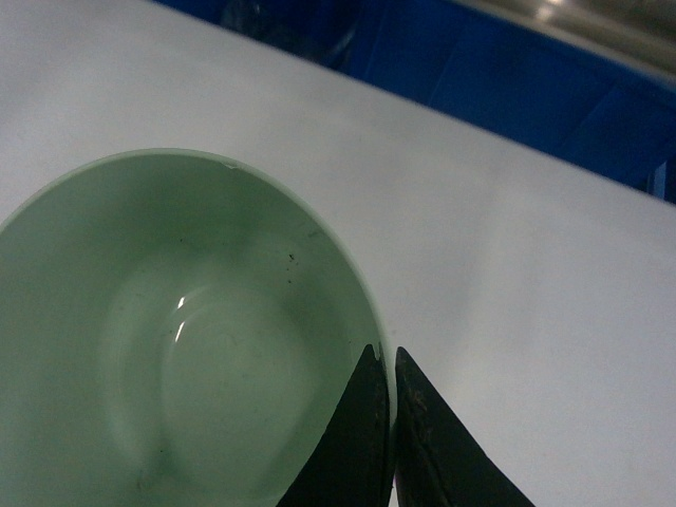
[request] How far is the spot at pixel (x=367, y=431) from me, looking through this camera in inches? Format: JSON
[reply] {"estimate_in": 2.8}
[request] From where this photo was taken, how far away is the spot at pixel (x=397, y=212) in inches? Format: JSON
[reply] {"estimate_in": 10.6}
[request] Taking depth into account, what's the distance between the spot at pixel (x=390, y=174) and the spot at pixel (x=367, y=431) in inches? Format: JSON
[reply] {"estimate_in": 9.1}
[request] What's the depth to the spot at pixel (x=652, y=469) in inches? Format: JSON
[reply] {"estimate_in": 8.7}
[request] How far off is the spot at pixel (x=119, y=383) from whoever took this picture in inches? Format: JSON
[reply] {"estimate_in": 5.6}
